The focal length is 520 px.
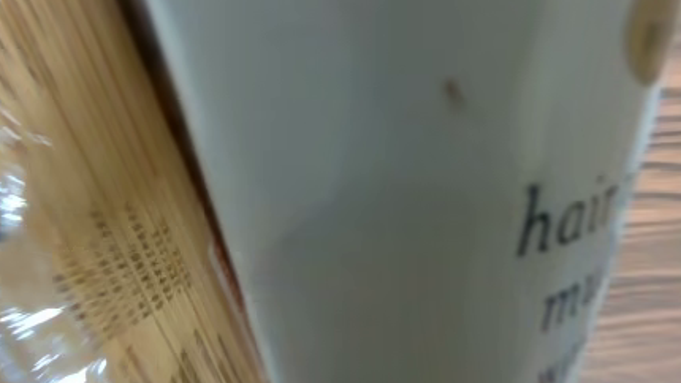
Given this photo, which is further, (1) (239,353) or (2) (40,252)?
(1) (239,353)

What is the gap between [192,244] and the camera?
120 mm

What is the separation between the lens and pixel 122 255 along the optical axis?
4.30 inches

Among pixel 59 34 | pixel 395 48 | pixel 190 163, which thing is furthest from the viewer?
pixel 190 163

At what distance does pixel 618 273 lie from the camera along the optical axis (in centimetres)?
15.6

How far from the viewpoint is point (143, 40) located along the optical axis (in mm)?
110

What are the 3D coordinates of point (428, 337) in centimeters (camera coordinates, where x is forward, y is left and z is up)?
(7.0, -1.2, -2.0)

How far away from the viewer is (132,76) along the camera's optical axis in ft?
0.356

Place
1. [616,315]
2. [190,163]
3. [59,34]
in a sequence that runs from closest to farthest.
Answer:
[59,34], [190,163], [616,315]

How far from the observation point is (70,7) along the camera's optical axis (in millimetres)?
100

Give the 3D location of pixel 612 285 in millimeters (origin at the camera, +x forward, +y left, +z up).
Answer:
(158, -88, -31)

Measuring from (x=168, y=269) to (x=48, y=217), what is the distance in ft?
0.080

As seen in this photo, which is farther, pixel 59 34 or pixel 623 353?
pixel 623 353

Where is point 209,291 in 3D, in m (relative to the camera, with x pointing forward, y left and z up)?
(0.124, 0.030, -0.023)

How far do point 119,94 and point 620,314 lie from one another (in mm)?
159

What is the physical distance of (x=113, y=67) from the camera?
105 millimetres

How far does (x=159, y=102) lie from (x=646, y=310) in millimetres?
161

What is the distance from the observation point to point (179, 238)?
117mm

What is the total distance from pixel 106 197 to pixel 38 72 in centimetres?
2.5

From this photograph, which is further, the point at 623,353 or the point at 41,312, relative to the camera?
the point at 623,353

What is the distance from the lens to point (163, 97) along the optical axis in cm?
11.4

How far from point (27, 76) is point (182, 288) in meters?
0.051

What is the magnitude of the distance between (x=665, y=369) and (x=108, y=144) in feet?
0.624
